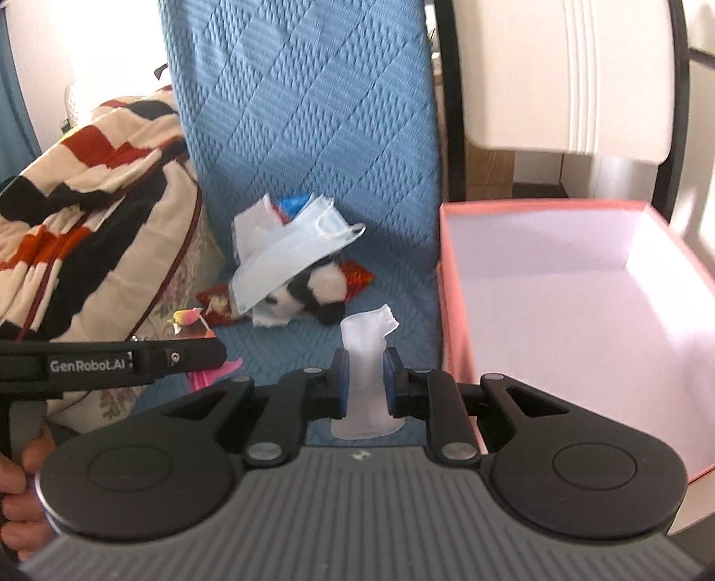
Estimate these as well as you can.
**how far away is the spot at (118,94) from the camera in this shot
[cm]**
112 centimeters

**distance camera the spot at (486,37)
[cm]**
27 centimeters

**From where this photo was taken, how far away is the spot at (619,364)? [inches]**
11 inches

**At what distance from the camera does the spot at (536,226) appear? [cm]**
37 centimeters

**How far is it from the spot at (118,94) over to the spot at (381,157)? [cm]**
163 centimeters

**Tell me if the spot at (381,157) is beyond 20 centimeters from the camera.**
Yes

